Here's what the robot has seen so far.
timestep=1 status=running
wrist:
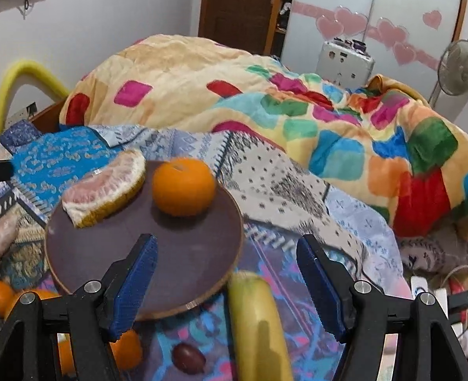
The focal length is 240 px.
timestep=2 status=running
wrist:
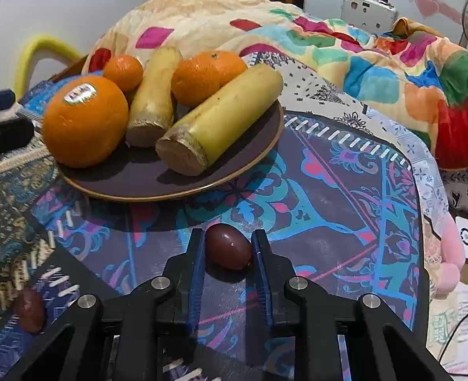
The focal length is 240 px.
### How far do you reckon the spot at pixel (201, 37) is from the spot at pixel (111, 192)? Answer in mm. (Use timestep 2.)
464

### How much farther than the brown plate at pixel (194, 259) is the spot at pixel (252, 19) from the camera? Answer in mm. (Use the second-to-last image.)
1815

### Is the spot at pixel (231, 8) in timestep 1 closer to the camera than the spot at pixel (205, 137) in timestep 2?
no

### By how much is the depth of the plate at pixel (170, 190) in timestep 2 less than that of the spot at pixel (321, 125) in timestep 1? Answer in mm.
374

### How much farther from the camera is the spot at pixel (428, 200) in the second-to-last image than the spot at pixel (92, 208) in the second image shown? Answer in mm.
235

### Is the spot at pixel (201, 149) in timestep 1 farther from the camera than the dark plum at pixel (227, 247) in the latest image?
yes

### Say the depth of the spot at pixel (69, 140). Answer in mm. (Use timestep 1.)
317

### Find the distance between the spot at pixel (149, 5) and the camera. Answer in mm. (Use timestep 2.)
555

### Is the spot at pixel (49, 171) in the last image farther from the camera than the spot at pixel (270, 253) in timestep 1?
no

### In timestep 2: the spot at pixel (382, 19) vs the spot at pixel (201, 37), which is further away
spot at pixel (382, 19)

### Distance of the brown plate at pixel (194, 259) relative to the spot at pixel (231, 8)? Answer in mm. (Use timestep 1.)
2647

